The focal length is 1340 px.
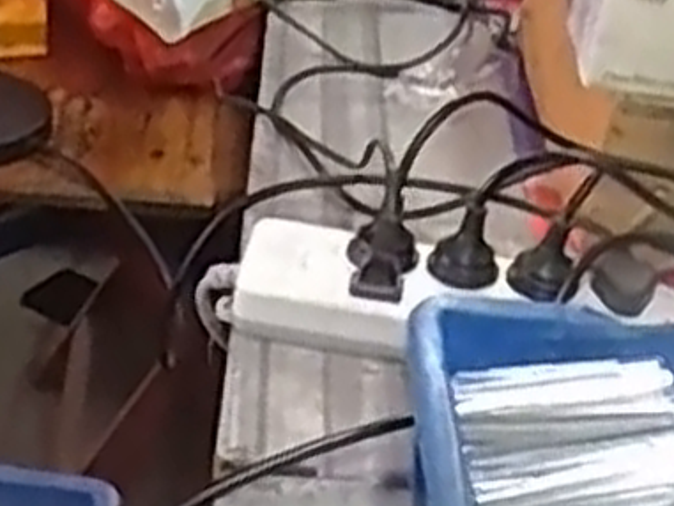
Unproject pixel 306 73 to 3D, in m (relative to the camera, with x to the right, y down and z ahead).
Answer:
(-0.020, -0.119, 0.895)

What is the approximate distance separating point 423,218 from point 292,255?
0.108 m

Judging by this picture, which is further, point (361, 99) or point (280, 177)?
point (361, 99)

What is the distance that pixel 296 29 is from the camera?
0.971 m

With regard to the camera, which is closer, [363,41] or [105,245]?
[363,41]

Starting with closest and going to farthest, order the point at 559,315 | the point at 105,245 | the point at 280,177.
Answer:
1. the point at 559,315
2. the point at 280,177
3. the point at 105,245

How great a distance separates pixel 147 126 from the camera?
3.369 ft

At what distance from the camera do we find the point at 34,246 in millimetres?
1715

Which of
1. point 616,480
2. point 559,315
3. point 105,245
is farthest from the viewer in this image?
point 105,245

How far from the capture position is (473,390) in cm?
56.1

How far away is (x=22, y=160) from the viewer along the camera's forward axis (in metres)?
0.956

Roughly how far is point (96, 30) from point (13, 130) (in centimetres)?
12.0

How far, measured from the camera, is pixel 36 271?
1.722m

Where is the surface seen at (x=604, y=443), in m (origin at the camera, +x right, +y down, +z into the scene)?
(0.102, 0.072, 0.510)

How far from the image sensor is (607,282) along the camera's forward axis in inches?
26.11

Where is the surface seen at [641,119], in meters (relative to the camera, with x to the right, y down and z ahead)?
(0.161, -0.071, 0.712)

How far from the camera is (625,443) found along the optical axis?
1.661 feet

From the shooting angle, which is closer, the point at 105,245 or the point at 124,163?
the point at 124,163

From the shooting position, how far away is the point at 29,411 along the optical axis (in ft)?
5.080

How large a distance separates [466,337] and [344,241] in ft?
0.457

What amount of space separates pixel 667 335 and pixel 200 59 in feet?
1.756

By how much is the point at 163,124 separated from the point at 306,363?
1.407ft

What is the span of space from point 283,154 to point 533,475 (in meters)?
0.355
